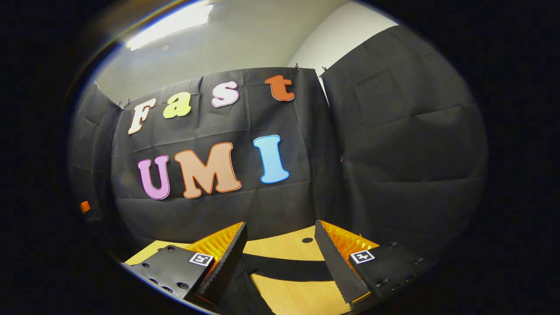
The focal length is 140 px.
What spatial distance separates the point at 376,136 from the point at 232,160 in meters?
0.83

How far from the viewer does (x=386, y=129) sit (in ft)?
1.85

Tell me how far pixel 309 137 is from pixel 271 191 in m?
0.44

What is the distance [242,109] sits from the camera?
83.4 cm

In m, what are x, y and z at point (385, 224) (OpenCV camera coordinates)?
(0.640, 0.353, 0.609)

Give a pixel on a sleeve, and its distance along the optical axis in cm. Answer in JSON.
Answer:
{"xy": [289, 268], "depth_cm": 40.1}

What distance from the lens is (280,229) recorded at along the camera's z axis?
2.585 ft

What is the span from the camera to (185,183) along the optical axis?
0.72m

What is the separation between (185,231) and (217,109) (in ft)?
2.99

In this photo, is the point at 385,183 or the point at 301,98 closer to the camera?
the point at 385,183

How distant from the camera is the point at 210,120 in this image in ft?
2.66

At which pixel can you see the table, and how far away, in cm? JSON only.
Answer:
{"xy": [285, 249], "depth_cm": 56.2}

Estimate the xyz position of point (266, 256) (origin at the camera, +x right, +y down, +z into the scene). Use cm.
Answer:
(-4.4, 41.9, 52.0)

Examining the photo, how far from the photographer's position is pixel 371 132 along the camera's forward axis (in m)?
0.67

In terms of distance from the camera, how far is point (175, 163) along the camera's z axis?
28.65 inches

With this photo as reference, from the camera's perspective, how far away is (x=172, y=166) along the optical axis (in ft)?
2.37

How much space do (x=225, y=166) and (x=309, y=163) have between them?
494mm

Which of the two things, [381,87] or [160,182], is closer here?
[381,87]
